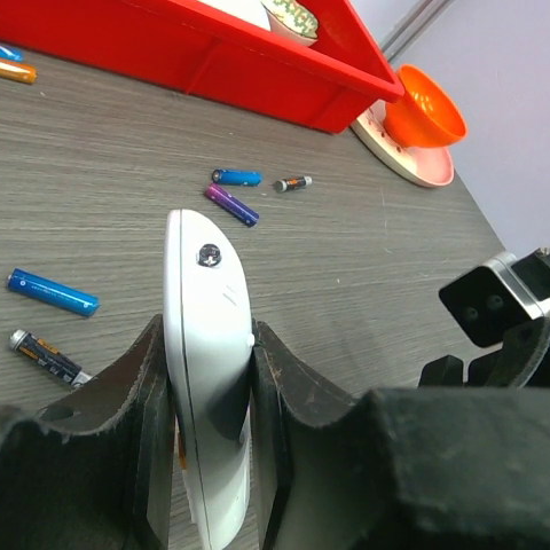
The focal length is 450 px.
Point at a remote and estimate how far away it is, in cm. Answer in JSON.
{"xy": [209, 332], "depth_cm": 9.7}
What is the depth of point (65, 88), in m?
0.300
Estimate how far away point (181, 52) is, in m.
0.323
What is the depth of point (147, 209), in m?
0.286
